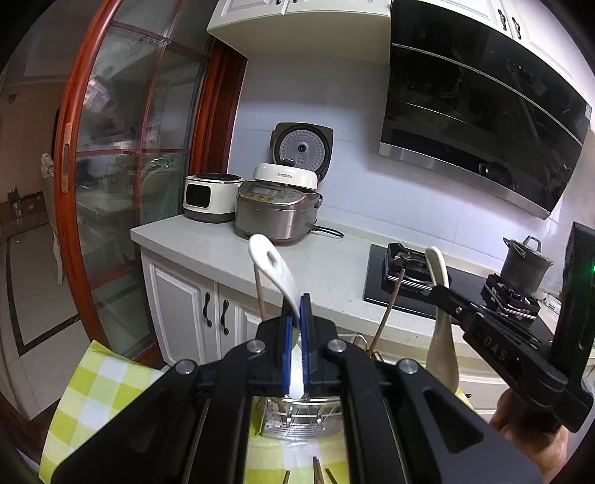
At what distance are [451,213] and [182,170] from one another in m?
1.280

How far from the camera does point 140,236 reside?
63.5 cm

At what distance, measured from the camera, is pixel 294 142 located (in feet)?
2.971

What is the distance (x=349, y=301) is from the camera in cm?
50.1

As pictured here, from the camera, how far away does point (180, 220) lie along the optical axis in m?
0.819

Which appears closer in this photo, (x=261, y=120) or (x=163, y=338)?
(x=163, y=338)

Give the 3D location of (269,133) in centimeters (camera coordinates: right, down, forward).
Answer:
(-13.0, -53.2, 100.1)

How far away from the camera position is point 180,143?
92.2 centimetres

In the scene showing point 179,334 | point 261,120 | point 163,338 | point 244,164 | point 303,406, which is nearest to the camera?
point 303,406

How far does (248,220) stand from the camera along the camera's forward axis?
71.5cm

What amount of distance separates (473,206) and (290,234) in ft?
2.663

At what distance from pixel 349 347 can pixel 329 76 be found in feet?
3.637

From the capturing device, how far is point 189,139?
958 mm

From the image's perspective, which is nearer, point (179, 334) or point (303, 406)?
point (303, 406)

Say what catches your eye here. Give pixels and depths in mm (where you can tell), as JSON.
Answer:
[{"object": "grey pot", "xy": [524, 264]}, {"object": "range hood", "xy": [483, 123]}, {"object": "metal utensil holder", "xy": [301, 424]}, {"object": "red-framed glass door", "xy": [123, 179]}, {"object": "black gas hob", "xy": [417, 283], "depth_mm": 603}, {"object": "white counter", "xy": [327, 261], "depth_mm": 693}]

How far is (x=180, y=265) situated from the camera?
623 millimetres

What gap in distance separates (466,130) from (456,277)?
1.785 ft

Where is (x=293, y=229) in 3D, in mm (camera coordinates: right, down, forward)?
(-11, -49, 730)
